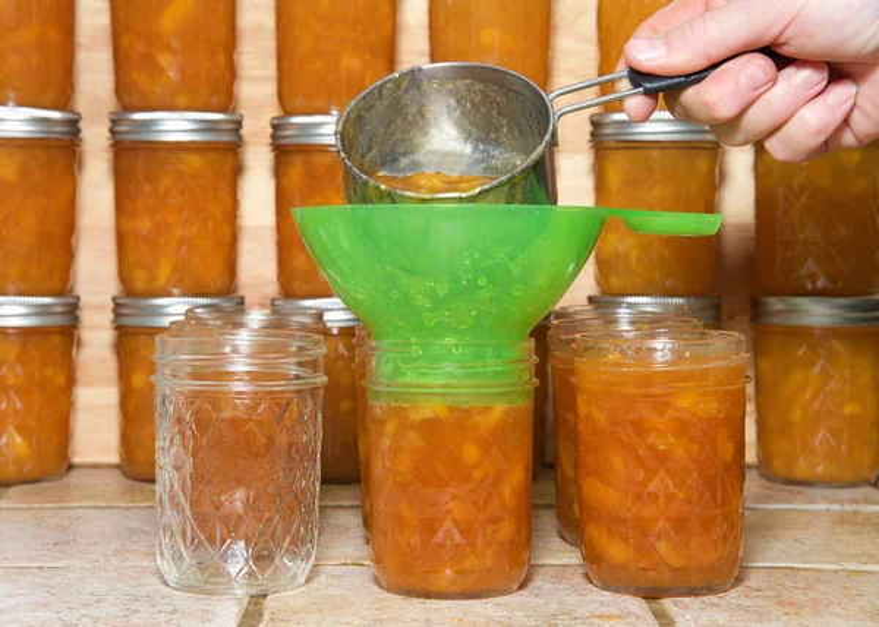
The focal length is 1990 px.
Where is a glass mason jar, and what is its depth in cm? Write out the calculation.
Position in the image: (238, 457)
Edge pixels: (235, 592), (240, 328)
Apparent size = sqrt((240 - 235)**2 + (592 - 328)**2) = 264 px
Real size ~ 10.8 cm
Distance = focal length * real size / apparent size = 1990 * 10.8 / 264 = 81.4 cm
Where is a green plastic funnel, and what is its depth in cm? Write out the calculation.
Position in the image: (465, 262)
Edge pixels: (324, 274), (717, 230)
Apparent size = sqrt((717 - 324)**2 + (274 - 230)**2) = 395 px
Real size ~ 15.5 cm
Distance = focal length * real size / apparent size = 1990 * 15.5 / 395 = 78.1 cm
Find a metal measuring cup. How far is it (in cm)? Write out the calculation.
Position in the image: (468, 132)
Edge pixels: (340, 154), (780, 57)
Apparent size = sqrt((780 - 340)**2 + (154 - 57)**2) = 451 px
Real size ~ 19.2 cm
Distance = focal length * real size / apparent size = 1990 * 19.2 / 451 = 84.7 cm
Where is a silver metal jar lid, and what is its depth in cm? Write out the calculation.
Position in the image: (176, 126)
Edge pixels: (110, 126), (240, 128)
Apparent size = sqrt((240 - 110)**2 + (128 - 126)**2) = 130 px
Real size ~ 6.8 cm
Distance = focal length * real size / apparent size = 1990 * 6.8 / 130 = 104.1 cm
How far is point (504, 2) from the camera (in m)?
1.028
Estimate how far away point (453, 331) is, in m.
0.793
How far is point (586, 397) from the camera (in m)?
0.807
